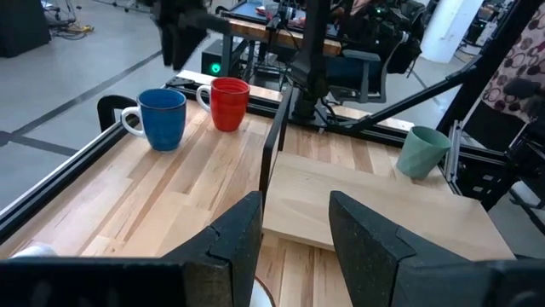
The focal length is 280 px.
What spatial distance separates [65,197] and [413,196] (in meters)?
0.589

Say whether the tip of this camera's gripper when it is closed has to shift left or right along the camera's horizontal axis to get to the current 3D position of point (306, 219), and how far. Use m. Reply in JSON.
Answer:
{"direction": "right", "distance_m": 0.039}

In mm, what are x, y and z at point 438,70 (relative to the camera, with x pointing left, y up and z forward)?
(-2776, 1447, 4632)

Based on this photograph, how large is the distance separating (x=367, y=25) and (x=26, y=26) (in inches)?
126.07

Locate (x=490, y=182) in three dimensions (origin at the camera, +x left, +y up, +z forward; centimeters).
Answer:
(-60.0, -7.3, 75.8)

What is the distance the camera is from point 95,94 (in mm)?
2341

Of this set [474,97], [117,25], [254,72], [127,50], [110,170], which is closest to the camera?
[110,170]

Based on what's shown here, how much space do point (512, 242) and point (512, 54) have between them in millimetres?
1701

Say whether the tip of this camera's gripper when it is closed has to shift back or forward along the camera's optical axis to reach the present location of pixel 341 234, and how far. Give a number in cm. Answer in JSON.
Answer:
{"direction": "back", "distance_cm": 1.8}

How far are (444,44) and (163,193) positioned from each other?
562.6cm

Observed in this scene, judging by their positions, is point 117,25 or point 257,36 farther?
point 117,25

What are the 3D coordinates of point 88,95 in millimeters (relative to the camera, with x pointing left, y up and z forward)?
(1565, 513, 2309)

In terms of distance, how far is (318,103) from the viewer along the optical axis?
0.779m

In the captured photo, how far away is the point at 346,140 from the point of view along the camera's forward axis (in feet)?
2.379

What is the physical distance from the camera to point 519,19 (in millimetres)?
549

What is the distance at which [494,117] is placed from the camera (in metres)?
2.618

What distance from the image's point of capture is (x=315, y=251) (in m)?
0.428

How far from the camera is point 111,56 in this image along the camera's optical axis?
3001 mm

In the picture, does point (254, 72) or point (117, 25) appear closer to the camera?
point (254, 72)

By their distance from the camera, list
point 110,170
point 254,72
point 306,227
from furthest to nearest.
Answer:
point 254,72
point 110,170
point 306,227

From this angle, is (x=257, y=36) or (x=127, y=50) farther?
(x=127, y=50)

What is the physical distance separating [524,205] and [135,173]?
9.116ft

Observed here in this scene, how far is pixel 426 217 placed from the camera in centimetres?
47.2

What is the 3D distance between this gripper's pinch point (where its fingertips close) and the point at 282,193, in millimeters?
349

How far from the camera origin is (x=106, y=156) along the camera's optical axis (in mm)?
512

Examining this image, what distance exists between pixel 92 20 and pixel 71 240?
4577mm

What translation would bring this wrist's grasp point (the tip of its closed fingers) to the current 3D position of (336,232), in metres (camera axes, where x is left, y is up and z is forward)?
(-0.011, -0.007, -0.015)
